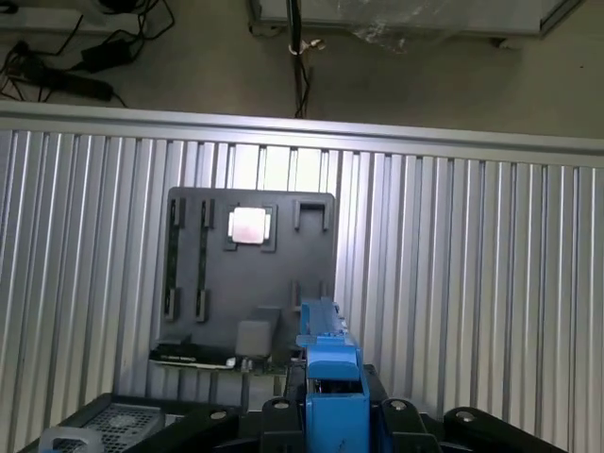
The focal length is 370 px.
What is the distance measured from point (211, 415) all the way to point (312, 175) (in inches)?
15.42

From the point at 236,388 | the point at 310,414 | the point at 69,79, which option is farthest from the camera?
the point at 69,79

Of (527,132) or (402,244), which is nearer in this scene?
(402,244)

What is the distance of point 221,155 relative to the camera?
46.6cm

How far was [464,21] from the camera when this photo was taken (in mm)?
1219

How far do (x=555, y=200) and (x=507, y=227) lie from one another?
7.3cm

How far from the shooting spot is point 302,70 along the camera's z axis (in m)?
0.601

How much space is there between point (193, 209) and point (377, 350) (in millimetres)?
282

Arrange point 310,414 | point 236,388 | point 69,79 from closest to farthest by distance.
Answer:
1. point 310,414
2. point 236,388
3. point 69,79

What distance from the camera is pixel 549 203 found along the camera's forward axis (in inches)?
18.27

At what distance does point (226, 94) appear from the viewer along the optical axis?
1324mm

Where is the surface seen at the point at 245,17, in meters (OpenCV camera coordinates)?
(-0.203, -0.779, 1.346)

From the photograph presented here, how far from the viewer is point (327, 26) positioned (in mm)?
1235

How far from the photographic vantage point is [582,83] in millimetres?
1336

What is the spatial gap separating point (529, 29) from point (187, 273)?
4.560 ft

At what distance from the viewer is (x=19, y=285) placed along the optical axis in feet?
1.502

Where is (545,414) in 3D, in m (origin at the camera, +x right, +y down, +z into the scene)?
(0.293, 0.221, 0.441)

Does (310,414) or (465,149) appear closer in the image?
(310,414)

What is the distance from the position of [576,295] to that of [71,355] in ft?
2.059

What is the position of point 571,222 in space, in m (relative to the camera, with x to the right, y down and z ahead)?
(0.340, -0.011, 0.462)

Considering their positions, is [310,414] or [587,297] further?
[587,297]

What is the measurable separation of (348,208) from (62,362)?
39.8 centimetres

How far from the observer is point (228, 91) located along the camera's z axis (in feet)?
4.347
